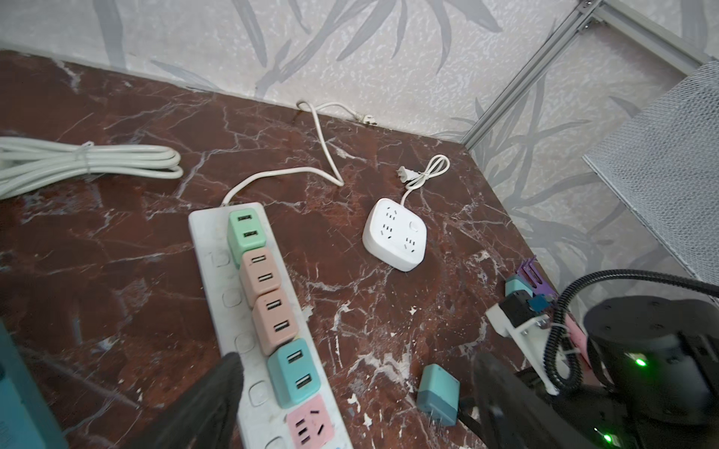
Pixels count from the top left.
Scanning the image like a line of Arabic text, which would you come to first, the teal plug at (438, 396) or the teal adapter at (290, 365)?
the teal plug
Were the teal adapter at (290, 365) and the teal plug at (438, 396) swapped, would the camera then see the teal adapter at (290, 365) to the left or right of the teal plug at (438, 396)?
right
